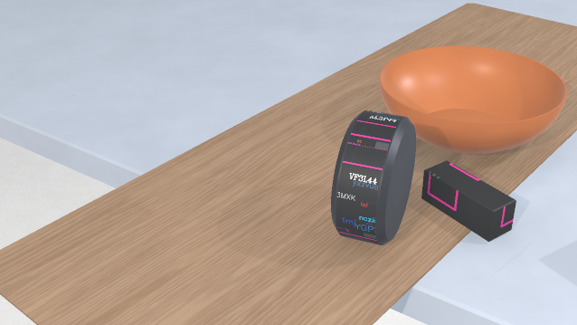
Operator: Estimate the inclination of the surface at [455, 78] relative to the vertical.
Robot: 40 deg
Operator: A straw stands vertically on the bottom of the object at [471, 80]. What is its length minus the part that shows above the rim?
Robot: 4.6 centimetres
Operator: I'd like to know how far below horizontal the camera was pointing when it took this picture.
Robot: 31 deg
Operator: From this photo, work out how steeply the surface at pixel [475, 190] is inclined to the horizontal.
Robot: 0 deg
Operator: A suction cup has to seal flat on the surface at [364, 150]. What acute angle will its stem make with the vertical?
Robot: 37 deg
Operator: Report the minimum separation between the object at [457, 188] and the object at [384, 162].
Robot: 1.3 centimetres
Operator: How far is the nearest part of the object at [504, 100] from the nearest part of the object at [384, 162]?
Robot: 4.2 centimetres
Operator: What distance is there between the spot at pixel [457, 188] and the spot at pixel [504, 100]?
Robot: 17.1 centimetres
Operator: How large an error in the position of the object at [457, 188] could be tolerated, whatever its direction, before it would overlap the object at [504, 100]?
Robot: 2.1 centimetres
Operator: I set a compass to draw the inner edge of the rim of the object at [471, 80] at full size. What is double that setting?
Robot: 14.5 centimetres
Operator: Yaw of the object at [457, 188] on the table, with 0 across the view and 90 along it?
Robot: 55 deg
